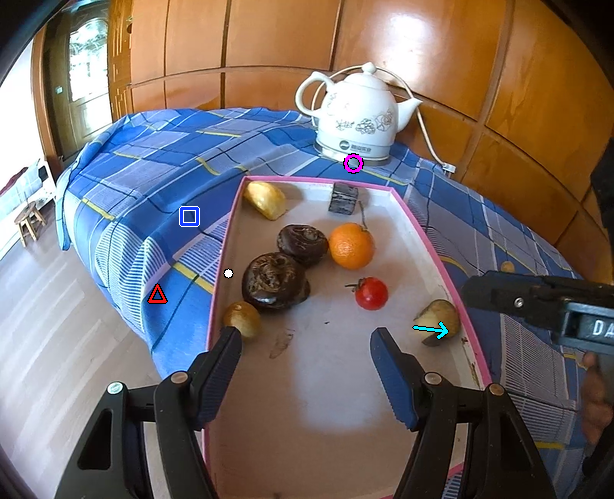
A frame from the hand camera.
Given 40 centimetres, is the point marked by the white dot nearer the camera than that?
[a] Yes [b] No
a
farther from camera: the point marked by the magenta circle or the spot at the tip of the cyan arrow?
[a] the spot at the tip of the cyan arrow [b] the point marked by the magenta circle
b
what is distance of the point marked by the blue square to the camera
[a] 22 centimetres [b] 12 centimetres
a
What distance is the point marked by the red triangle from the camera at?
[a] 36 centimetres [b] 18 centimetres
b
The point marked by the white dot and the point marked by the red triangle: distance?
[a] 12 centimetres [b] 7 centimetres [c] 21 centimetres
b
